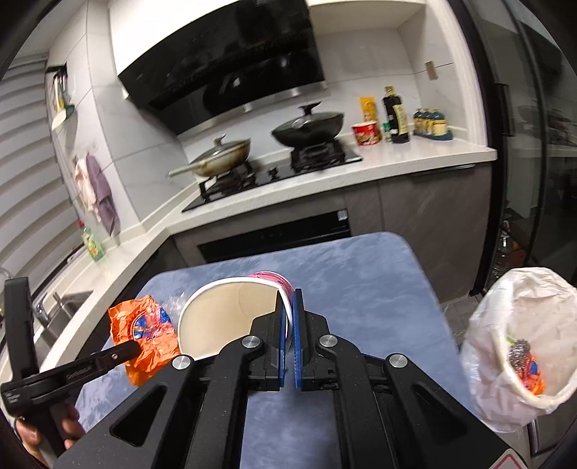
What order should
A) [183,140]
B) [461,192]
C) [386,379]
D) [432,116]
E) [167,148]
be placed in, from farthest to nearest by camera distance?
[183,140] → [167,148] → [432,116] → [461,192] → [386,379]

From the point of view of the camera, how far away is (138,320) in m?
0.216

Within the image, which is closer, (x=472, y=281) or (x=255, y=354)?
(x=255, y=354)

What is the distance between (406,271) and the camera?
1.095 feet

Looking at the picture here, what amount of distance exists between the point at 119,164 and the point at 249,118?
2.359 ft

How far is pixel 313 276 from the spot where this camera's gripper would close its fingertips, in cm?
27.3

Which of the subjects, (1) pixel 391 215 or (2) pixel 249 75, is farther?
(2) pixel 249 75

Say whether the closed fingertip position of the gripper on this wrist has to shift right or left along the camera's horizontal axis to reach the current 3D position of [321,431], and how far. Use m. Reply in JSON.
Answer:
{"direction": "right", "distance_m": 0.032}

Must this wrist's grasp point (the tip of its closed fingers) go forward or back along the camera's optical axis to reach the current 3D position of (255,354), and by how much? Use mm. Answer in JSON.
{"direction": "back", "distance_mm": 55}

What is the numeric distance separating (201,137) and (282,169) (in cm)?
62.6

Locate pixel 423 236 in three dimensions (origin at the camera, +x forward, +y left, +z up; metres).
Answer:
(0.742, -0.507, 0.024)

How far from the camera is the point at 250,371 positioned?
0.225ft

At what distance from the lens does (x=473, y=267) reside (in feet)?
2.628

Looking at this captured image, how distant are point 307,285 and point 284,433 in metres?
0.249

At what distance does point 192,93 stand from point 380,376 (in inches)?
50.50

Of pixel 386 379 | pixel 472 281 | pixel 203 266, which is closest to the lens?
pixel 386 379

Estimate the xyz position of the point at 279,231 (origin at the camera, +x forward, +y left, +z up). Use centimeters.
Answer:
(78.7, 3.8, 4.0)

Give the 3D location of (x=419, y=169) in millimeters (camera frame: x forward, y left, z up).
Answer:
(606, -416, 235)

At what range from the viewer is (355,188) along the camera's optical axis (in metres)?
0.680

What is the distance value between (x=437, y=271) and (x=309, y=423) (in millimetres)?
899

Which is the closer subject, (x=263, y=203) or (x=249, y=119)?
(x=263, y=203)

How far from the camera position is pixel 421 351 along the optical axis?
0.214 meters

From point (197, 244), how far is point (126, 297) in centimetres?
36.9

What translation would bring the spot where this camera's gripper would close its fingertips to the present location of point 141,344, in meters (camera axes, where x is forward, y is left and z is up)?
(0.059, 0.165, -0.077)

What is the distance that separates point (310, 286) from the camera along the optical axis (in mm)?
380

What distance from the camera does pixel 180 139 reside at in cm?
112.7

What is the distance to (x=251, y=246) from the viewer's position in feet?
2.722
